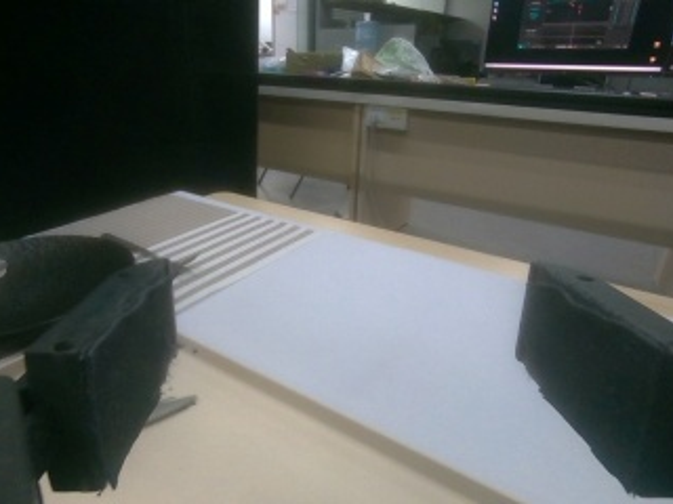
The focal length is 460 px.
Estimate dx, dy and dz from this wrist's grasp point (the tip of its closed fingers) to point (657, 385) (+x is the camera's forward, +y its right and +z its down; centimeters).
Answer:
(-4.2, 4.7, 1.3)

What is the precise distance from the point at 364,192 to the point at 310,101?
27.5 centimetres

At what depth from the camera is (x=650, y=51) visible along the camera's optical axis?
109.2 cm

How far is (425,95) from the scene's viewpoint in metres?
1.029

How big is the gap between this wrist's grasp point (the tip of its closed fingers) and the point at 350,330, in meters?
0.290

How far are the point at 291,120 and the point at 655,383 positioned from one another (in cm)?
123.2

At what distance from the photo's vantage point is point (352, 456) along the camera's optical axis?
0.271 meters

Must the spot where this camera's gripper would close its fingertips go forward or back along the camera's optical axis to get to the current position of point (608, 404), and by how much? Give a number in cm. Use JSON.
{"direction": "back", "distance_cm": 3.2}

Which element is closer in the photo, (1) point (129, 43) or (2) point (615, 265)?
(1) point (129, 43)

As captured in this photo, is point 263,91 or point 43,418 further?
point 263,91

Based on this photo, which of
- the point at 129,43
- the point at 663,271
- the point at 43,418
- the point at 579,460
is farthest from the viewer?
the point at 663,271

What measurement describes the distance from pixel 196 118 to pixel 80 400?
851 mm

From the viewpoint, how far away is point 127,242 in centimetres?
52.6

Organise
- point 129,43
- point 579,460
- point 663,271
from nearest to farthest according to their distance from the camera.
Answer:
1. point 579,460
2. point 129,43
3. point 663,271

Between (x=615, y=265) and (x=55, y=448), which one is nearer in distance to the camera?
(x=55, y=448)

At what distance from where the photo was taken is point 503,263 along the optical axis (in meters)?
0.555

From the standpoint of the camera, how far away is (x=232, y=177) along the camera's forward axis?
95.3 cm

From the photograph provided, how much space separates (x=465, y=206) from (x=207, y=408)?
88.7 cm

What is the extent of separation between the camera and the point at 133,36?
693 mm

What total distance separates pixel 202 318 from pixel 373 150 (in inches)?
32.85

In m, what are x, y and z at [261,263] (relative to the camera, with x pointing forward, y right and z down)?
(0.499, -0.083, 0.013)

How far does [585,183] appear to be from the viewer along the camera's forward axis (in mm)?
944

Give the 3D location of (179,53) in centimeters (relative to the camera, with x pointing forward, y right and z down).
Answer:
(77.1, -27.2, -34.5)

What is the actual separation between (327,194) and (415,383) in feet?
3.228

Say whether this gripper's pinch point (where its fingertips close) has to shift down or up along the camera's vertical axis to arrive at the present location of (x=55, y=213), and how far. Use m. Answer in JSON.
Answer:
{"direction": "up", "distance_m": 0.065}

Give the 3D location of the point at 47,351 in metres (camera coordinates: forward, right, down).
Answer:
(0.059, -0.039, 0.014)

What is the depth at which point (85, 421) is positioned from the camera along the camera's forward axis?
61mm
